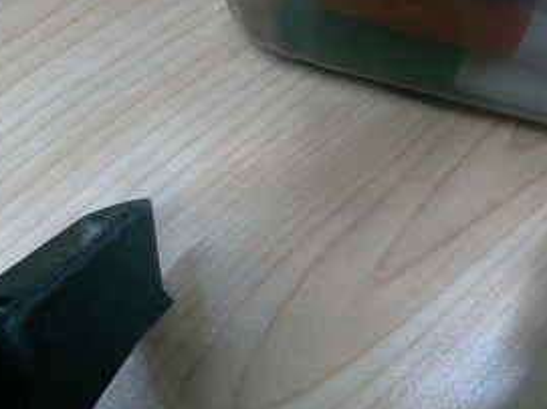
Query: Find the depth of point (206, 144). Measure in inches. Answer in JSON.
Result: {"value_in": 4.6}
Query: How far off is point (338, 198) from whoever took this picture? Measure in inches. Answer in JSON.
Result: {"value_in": 4.2}
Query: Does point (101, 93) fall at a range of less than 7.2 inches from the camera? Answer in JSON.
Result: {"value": true}
